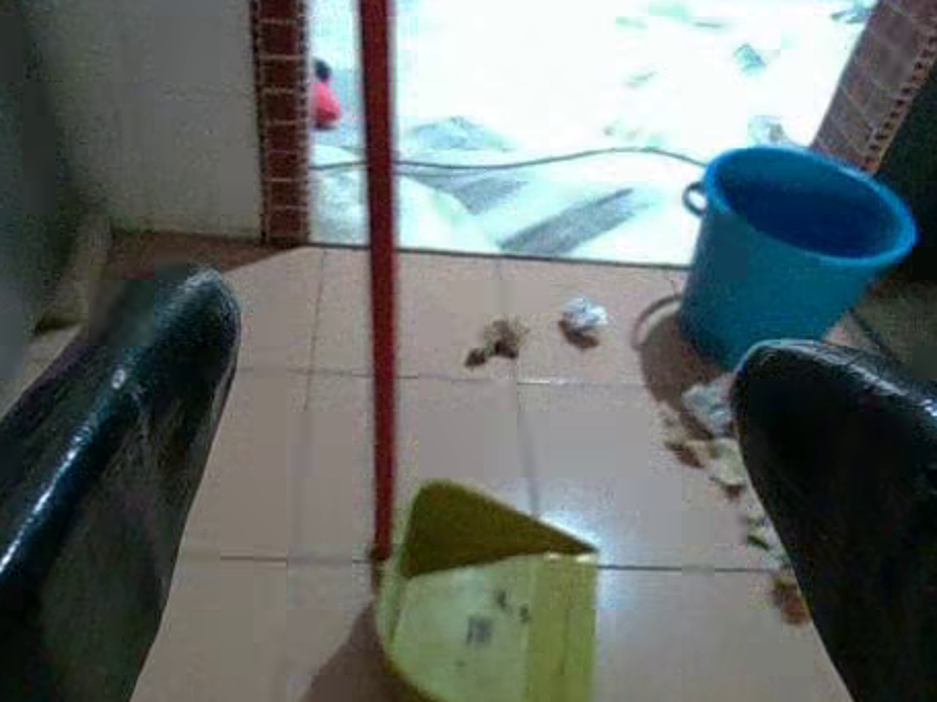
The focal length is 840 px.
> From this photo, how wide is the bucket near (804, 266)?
Approx. 32.7 cm.
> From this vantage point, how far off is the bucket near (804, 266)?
Approx. 105.8 cm.
